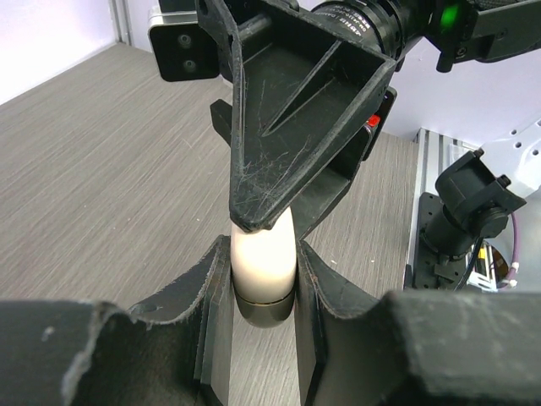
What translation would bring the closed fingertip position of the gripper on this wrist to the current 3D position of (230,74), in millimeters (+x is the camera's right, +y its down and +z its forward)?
(-21, -94, 43)

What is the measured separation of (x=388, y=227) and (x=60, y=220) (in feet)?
1.498

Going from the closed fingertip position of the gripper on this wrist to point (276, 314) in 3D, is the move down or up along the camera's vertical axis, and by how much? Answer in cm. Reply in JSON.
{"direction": "down", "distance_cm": 2.1}

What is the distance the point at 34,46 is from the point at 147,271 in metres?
0.517

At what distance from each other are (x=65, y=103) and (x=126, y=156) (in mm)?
184

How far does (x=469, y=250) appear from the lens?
48.5cm

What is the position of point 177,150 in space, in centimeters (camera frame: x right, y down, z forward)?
(-15.4, -9.0, 54.6)

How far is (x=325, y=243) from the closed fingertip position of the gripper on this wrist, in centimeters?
32.7

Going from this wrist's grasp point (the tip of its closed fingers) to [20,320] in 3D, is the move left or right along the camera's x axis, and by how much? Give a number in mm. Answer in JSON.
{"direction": "left", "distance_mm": 22}

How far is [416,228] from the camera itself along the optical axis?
1.668 feet

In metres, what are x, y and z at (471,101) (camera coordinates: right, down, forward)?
(0.383, -0.199, 0.630)

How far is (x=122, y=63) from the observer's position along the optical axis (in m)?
0.702

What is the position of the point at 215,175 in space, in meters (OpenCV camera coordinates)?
(-0.087, -0.046, 0.520)

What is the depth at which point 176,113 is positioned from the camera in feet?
2.009

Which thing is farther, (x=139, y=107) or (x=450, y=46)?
(x=139, y=107)

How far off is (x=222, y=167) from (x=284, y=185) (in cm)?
43.4

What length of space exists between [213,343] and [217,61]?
7.40 inches

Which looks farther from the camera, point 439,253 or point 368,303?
point 439,253

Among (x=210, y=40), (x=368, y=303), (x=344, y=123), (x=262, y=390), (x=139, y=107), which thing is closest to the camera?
(x=368, y=303)

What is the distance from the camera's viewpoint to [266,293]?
4.30 inches

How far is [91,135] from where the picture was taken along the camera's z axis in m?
0.539

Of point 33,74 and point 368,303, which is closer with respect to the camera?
point 368,303

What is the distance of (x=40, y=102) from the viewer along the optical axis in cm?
57.5

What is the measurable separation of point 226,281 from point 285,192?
0.115ft

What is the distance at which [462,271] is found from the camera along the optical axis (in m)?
0.455

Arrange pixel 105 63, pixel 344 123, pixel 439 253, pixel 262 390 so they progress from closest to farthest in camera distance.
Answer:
pixel 344 123 < pixel 262 390 < pixel 439 253 < pixel 105 63

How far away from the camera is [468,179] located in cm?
39.0
